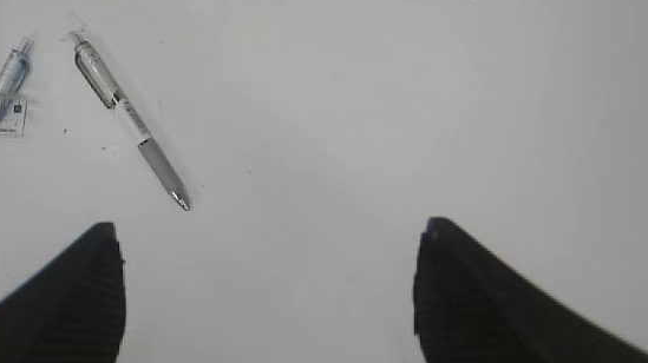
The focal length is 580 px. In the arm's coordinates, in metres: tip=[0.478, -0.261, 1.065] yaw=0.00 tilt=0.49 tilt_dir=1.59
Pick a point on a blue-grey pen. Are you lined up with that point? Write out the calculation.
Blue-grey pen: pixel (14, 72)
Going straight down, the gripper lands at: (261, 176)
Offset right in the picture ~ -0.174 m
Offset up in the picture ~ 0.073 m
Picture right, in the arm's axes = (cos(yaw), sin(yaw)) = (cos(0.00), sin(0.00)) = (1.000, 0.000)
Picture up, in the arm's axes = (-sin(yaw), cos(yaw)) = (0.000, 1.000)
Move = offset right * picture right + offset up * picture up = -0.174 * (1.000, 0.000) + 0.073 * (0.000, 1.000) = (-0.174, 0.073) m
New position = tip + move = (0.478, -0.261) + (-0.174, 0.073) = (0.304, -0.188) m
Length of the move = sqrt((-0.174)**2 + 0.073**2) = 0.189 m
Lined up (within 0.02 m)? 0.189 >= 0.02, so no
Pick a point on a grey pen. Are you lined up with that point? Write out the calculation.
Grey pen: pixel (87, 60)
Going straight down, the gripper lands at: (261, 176)
Offset right in the picture ~ -0.121 m
Offset up in the picture ~ 0.080 m
Picture right, in the arm's axes = (cos(yaw), sin(yaw)) = (cos(0.00), sin(0.00)) = (1.000, 0.000)
Picture up, in the arm's axes = (-sin(yaw), cos(yaw)) = (0.000, 1.000)
Move = offset right * picture right + offset up * picture up = -0.121 * (1.000, 0.000) + 0.080 * (0.000, 1.000) = (-0.121, 0.080) m
New position = tip + move = (0.478, -0.261) + (-0.121, 0.080) = (0.357, -0.181) m
Length of the move = sqrt((-0.121)**2 + 0.080**2) = 0.145 m
Lined up (within 0.02 m)? 0.145 >= 0.02, so no
